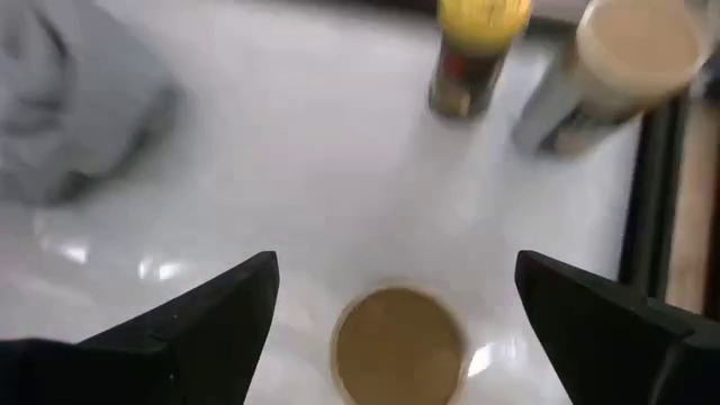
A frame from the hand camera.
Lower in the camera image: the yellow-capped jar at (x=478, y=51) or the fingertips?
The fingertips
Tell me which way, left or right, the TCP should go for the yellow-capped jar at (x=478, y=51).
Right
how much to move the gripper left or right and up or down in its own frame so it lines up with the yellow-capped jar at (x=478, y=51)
50 millimeters to the right and 64 millimeters up
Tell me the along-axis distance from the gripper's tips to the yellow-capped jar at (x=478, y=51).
119 millimeters
